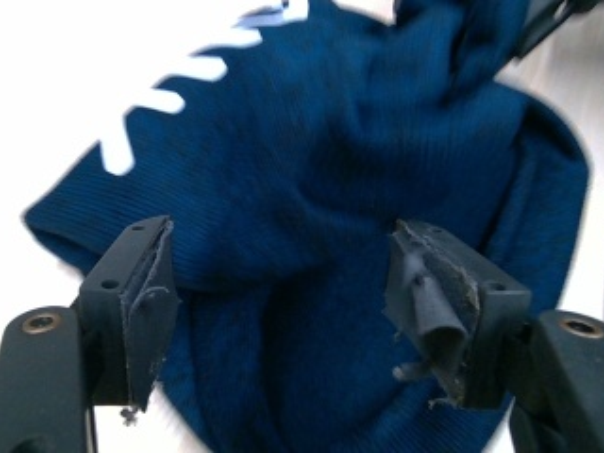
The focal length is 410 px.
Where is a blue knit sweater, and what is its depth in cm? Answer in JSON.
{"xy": [336, 189], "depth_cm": 16.6}
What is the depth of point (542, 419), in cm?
6.1
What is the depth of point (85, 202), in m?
0.165
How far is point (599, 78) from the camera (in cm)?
25.0
